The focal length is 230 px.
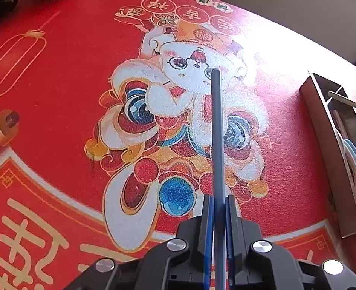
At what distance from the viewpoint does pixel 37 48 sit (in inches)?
10.94

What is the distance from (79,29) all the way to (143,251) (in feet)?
1.09

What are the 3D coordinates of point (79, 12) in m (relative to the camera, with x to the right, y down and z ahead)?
(-0.189, -0.234, 0.347)

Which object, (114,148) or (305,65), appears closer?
(114,148)

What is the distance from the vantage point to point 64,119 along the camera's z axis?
231 millimetres

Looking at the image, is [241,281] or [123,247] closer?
[241,281]

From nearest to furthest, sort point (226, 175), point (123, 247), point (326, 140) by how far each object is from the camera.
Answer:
point (123, 247)
point (226, 175)
point (326, 140)

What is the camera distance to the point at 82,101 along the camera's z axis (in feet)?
0.82

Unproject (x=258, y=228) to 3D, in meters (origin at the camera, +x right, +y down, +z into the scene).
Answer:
(0.034, 0.037, 0.092)

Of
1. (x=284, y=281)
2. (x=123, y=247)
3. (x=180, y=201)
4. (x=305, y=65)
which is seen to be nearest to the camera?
(x=284, y=281)

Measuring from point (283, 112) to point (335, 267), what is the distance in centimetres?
29.5

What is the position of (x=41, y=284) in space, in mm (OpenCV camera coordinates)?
(-119, 113, 143)

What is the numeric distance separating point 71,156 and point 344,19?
1519 mm

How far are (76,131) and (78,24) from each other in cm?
21.8

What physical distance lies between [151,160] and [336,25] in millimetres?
1446

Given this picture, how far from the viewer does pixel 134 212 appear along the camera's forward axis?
199 mm

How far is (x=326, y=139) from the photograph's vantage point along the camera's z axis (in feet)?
0.92

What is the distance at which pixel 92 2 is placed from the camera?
374 mm

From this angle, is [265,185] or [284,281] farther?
[265,185]

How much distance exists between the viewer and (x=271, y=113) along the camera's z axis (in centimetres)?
30.9

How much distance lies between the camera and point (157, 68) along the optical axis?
0.30m

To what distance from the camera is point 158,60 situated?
31.4 centimetres

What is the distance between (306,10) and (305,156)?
47.42 inches
